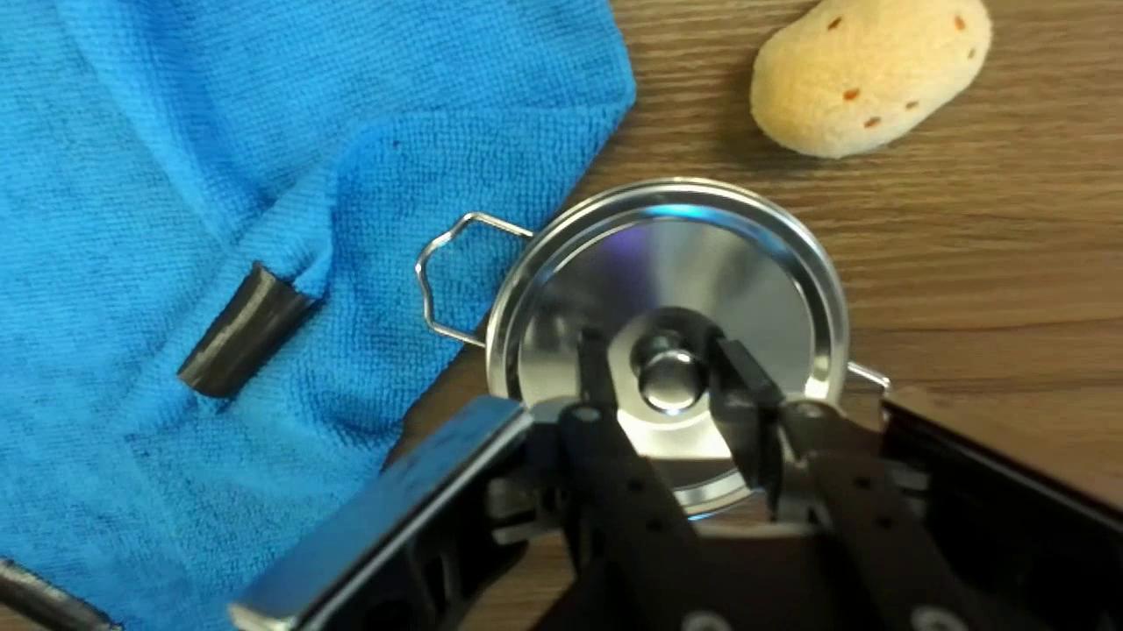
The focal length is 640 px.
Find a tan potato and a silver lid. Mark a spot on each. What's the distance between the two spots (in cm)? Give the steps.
Tan potato: pixel (869, 80), depth: about 15.3 cm
Silver lid: pixel (746, 288), depth: about 17.3 cm
Difference across the image: about 5.4 cm
Depth difference = 17.3 - 15.3 = 2.0 cm
Distance = sqrt(difference across the image^2 + depth difference^2) = sqrt(5.4^2 + 2.0^2) = 5.8 cm
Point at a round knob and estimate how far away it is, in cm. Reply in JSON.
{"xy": [671, 382], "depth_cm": 17.0}
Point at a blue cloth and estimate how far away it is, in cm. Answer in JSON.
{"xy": [218, 131], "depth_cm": 18.1}
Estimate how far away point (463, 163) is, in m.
0.185
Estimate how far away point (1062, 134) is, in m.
0.191
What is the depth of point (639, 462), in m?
0.107
